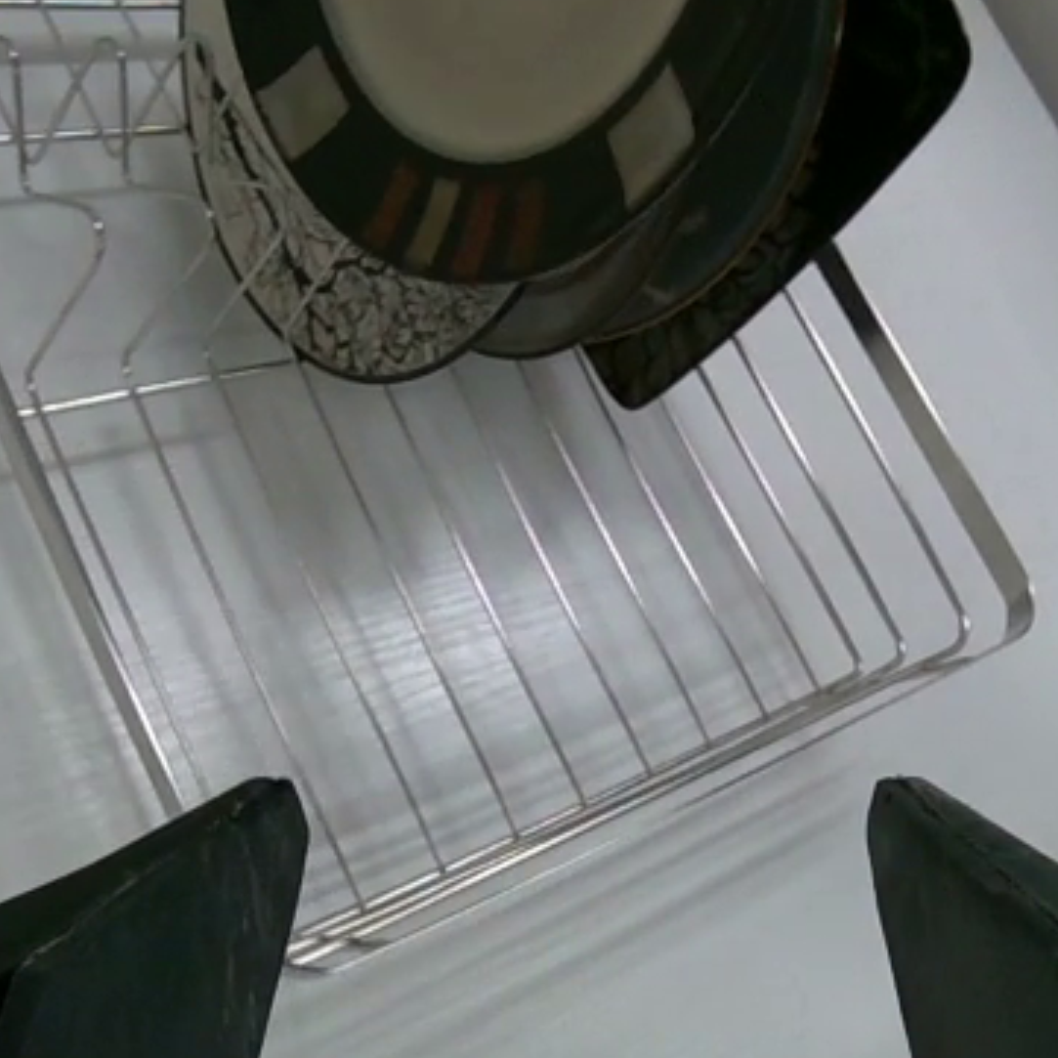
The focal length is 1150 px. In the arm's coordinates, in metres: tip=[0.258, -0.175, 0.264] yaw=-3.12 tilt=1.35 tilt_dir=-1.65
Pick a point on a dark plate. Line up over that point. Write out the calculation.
Dark plate: pixel (901, 71)
Going straight down, the gripper lands at: (270, 1041)
Gap right in the picture ≈ 0.124 m
Gap up in the picture ≈ 0.270 m
Picture right, in the arm's axes = (cos(yaw), sin(yaw)) = (cos(-3.12), sin(-3.12)) = (-1.000, -0.022)
Picture up, in the arm's axes = (-sin(yaw), cos(yaw)) = (0.022, -1.000)
Move = gap right × picture right + gap up × picture up = 0.124 × (-1.000, -0.022) + 0.270 × (0.022, -1.000) = (-0.118, -0.273) m
New position = tip + move = (0.258, -0.175) + (-0.118, -0.273) = (0.140, -0.448) m
Distance to move = √((-0.118)² + (-0.273)²) = 0.297 m
Lined up to begin with (within 0.02 m)? 0.297 ≥ 0.02, so no
